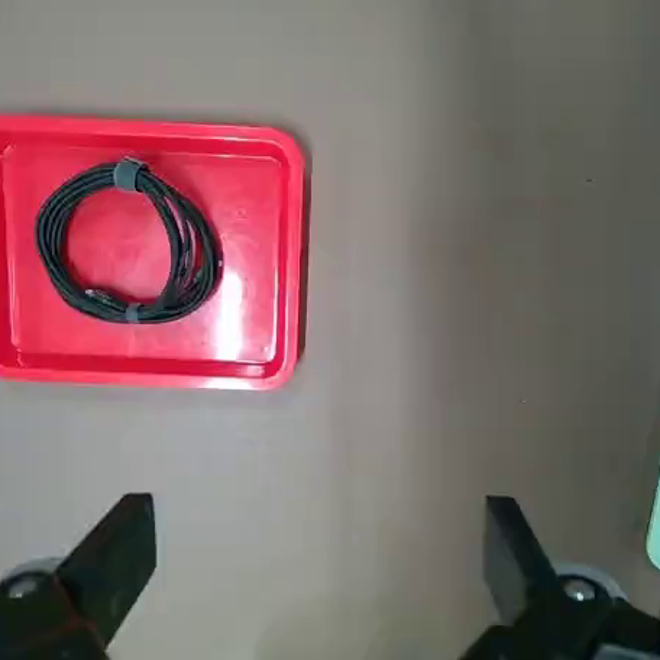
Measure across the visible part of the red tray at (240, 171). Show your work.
Physical span ≈ 26.4 cm
Edge pixels: (125, 383), (136, 122)
Span in the image = √((136 − 125)² + (383 − 122)²) = 261 px
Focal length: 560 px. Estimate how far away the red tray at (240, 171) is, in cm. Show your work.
Depth = focal length × physical span ÷ span in the image = 560 × 26.4 ÷ 261 = 56.6 cm
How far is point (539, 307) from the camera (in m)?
0.60
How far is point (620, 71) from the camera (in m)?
0.57
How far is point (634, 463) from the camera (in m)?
0.63
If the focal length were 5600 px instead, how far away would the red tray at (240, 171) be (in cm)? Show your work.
Depth = focal length × physical span ÷ span in the image = 5600 × 26.4 ÷ 261 = 566.4 cm
